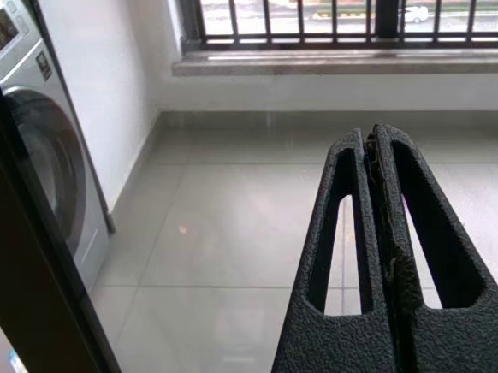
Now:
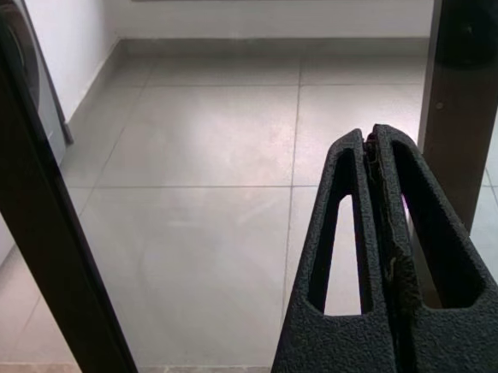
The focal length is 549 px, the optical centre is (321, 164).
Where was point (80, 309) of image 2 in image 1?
out of view
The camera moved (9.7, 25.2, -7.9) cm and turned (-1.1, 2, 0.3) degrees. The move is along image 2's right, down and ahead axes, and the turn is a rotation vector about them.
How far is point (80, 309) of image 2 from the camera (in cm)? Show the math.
Same point in image 1: out of view, so can't triangulate
Depth ≈ 85.4 cm
